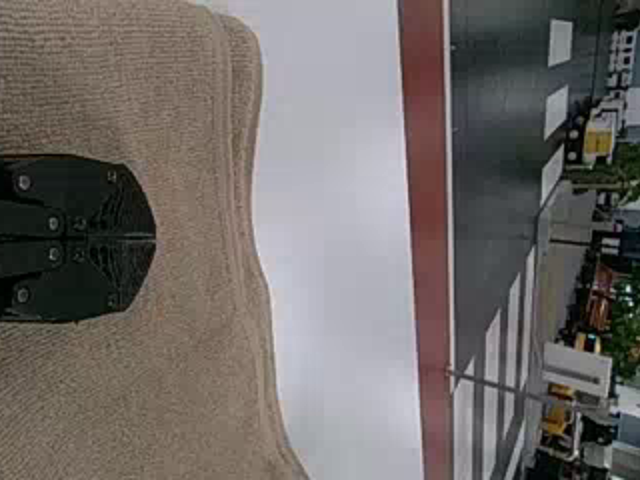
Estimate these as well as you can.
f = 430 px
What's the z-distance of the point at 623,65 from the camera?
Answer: about 12453 mm
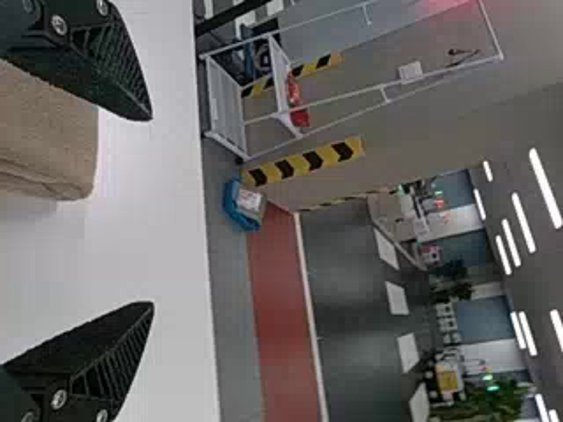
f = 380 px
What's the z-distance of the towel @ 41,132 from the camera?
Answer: about 300 mm
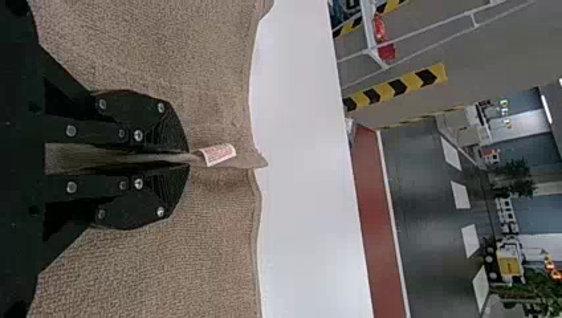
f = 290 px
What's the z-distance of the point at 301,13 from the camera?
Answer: about 427 mm
